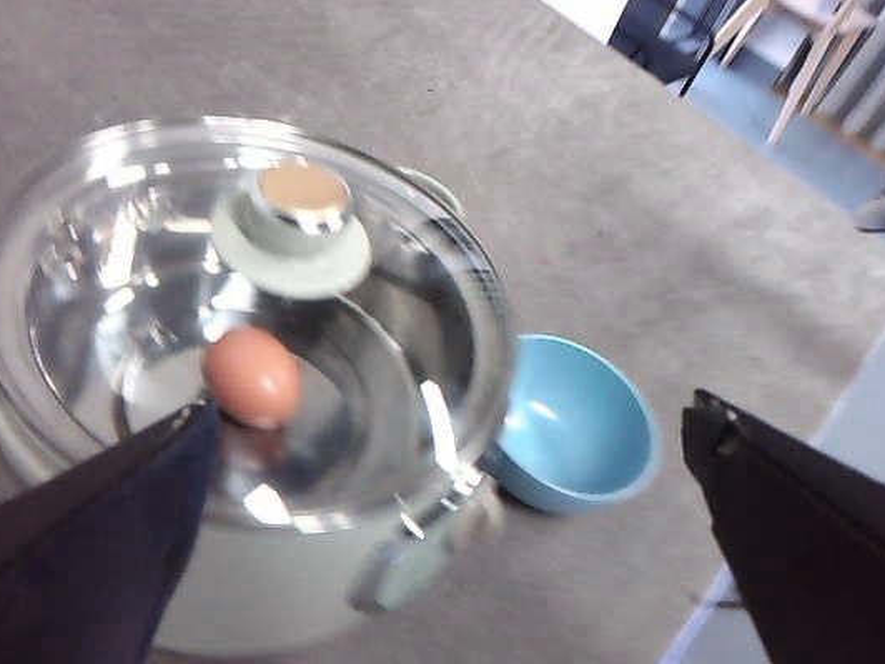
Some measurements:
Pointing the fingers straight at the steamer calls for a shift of 6 centimetres left and 16 centimetres down.
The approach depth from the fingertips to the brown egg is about 22 centimetres.
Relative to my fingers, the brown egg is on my left.
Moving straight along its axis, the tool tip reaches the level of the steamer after 13 centimetres.
